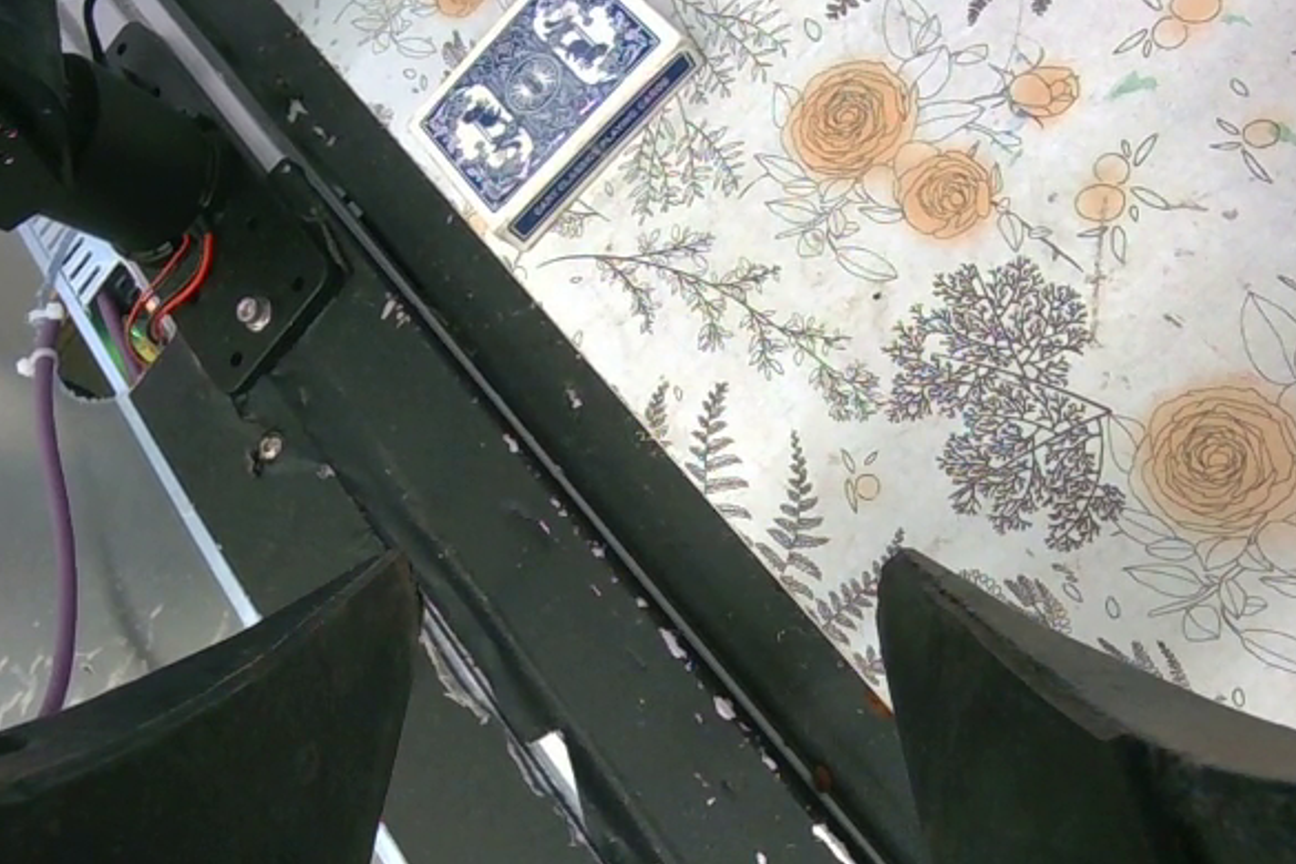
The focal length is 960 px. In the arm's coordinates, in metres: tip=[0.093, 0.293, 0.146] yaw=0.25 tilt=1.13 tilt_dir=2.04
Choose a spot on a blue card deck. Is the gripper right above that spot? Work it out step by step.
Blue card deck: pixel (581, 60)
Spot straight below the gripper: (858, 607)
Offset right in the image ≈ -0.078 m
Offset up in the image ≈ 0.183 m
Image right, in the arm's axes = (cos(yaw), sin(yaw)) = (cos(0.25), sin(0.25)) = (0.969, 0.247)
Image up, in the arm's axes = (-sin(yaw), cos(yaw)) = (-0.247, 0.969)
Move = offset right × image right + offset up × image up = -0.078 × (0.969, 0.247) + 0.183 × (-0.247, 0.969) = (-0.121, 0.158) m
Target = tip + move = (0.093, 0.293) + (-0.121, 0.158) = (-0.028, 0.451) m
Length of the move = √((-0.121)² + 0.158²) = 0.199 m
Lined up (within 0.02 m)? 0.199 ≥ 0.02, so no
